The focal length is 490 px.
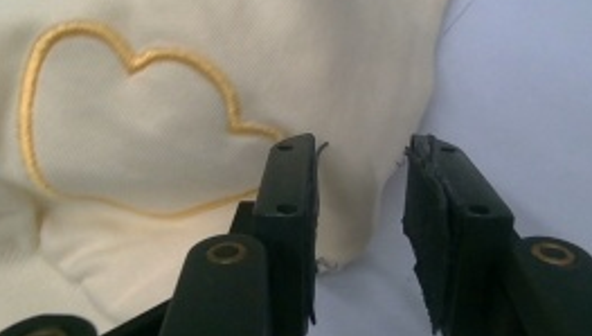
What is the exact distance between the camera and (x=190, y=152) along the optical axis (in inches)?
5.67

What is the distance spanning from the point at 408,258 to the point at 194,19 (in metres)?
0.099

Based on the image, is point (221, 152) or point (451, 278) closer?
point (451, 278)

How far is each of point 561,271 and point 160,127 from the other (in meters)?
0.110

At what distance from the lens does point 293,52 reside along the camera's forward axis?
0.144m

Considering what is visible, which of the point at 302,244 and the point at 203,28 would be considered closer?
the point at 302,244

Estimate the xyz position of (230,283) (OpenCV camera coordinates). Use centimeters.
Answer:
(-0.9, 1.6, 6.7)

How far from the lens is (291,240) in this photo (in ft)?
0.255

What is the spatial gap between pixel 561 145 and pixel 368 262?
72mm

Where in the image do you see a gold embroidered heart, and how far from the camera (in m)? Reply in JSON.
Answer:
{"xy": [127, 118], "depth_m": 0.141}

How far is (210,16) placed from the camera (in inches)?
5.41

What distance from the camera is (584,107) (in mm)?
150

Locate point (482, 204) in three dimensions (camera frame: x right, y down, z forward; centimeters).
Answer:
(3.0, 0.6, 7.6)

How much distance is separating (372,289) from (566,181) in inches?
2.74

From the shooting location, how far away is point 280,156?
0.346 feet

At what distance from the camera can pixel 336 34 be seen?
0.152 m

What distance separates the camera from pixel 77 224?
165mm
